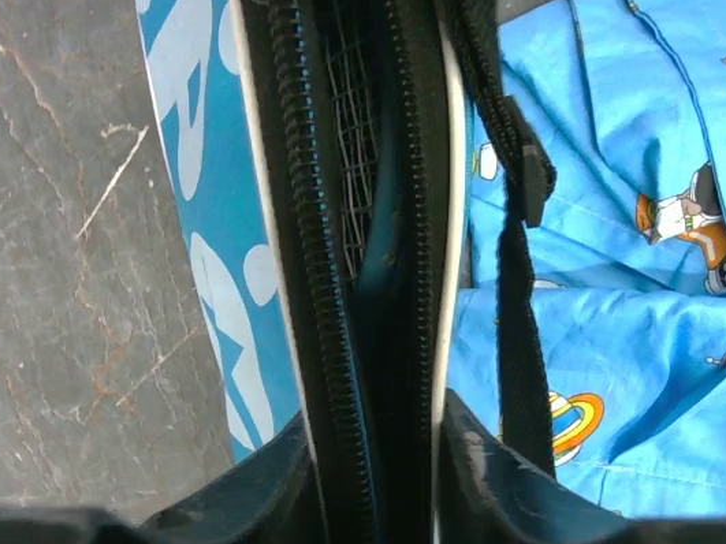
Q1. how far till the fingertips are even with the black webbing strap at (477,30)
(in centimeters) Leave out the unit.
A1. 2.2

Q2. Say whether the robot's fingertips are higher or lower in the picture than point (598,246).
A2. lower

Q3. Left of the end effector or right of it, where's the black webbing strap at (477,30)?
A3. right

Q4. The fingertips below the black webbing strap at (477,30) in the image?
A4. yes

